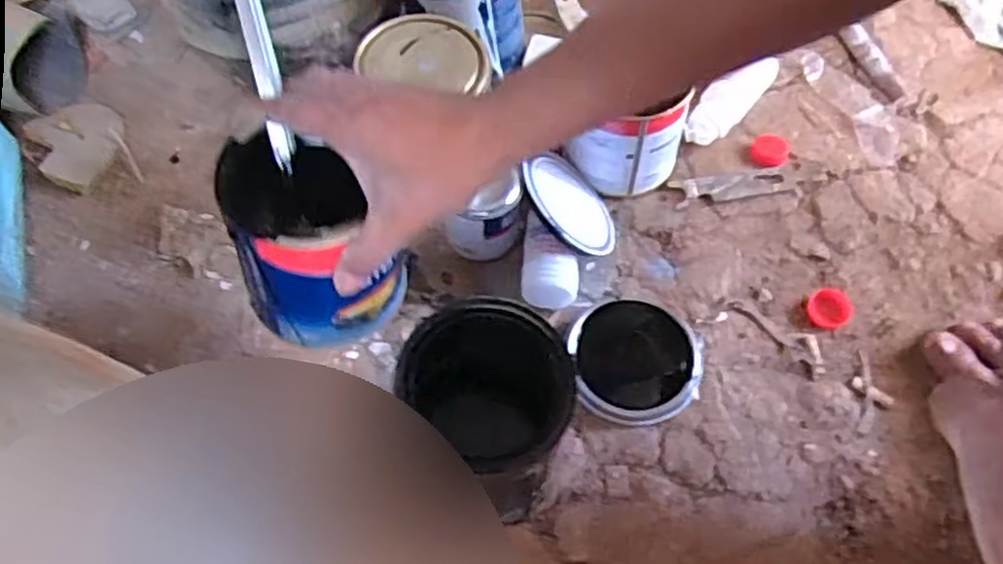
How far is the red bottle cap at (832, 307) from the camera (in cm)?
60.7
